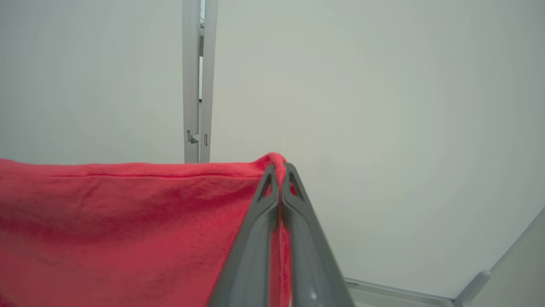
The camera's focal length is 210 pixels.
So how far away from us is the spot at (487,98) in this picture in metres? Use a full sentence.

Relative to the camera, the spot at (487,98) sits at a depth of 0.464m.

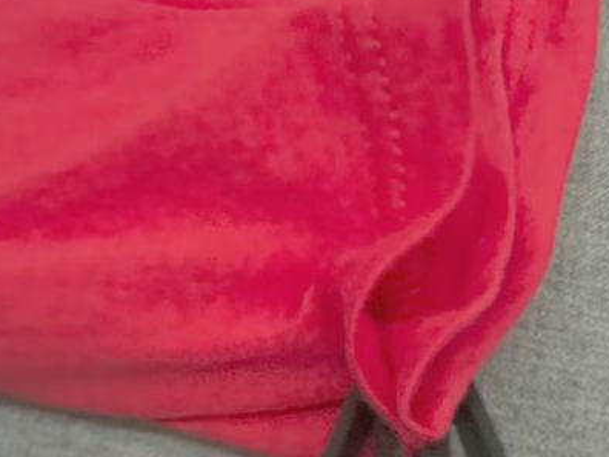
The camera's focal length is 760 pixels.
So how far away from us is the spot at (571,13) in this picture in metres? Use a full sentence.

Relative to the camera, the spot at (571,13) sits at a depth of 0.140m.

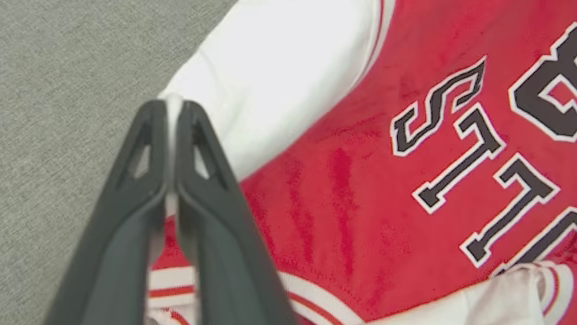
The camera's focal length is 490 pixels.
So how far away from us is the spot at (495,321) in this picture in metres? Use a full sentence.

Relative to the camera, the spot at (495,321) sits at a depth of 0.248m.

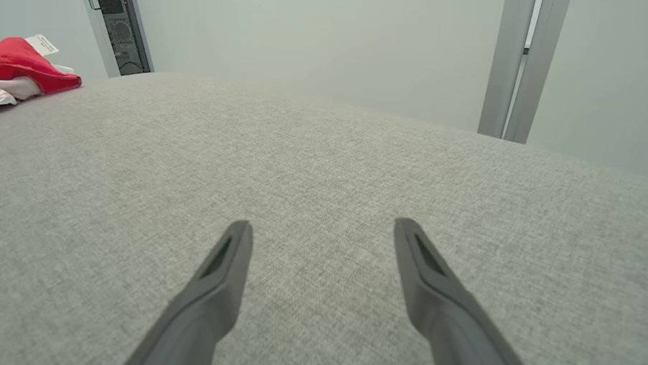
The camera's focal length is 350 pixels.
So how far away from us is the spot at (555,215) in this picture in metres? Use a full sentence.

Relative to the camera, the spot at (555,215) sits at a depth of 0.160m.

